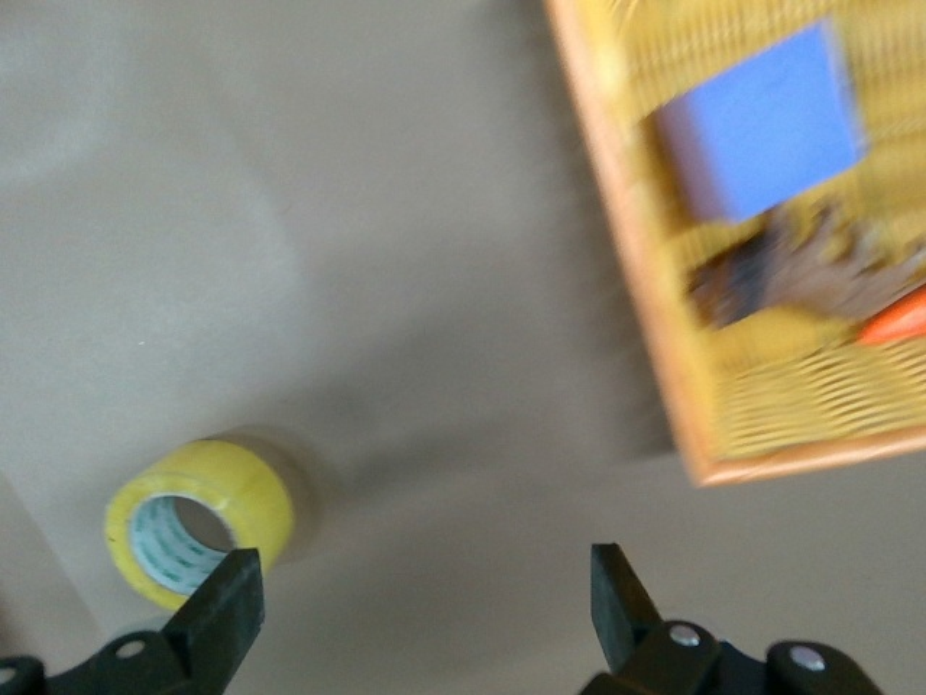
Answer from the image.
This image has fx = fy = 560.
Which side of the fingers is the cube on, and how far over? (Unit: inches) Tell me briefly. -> That's 5.7 inches right.
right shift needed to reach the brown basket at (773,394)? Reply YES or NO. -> YES
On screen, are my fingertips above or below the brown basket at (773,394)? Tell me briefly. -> In the camera image, the fingertips are below the brown basket at (773,394).
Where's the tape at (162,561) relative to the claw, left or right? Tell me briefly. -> Left!
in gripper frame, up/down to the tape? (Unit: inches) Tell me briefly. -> Around 4.3 inches down, I think.
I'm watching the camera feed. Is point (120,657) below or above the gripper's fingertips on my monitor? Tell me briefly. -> Point (120,657) appears below the gripper's fingertips in the photo.
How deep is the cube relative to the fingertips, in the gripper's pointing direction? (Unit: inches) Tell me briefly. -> I'd say 3.7 inches.
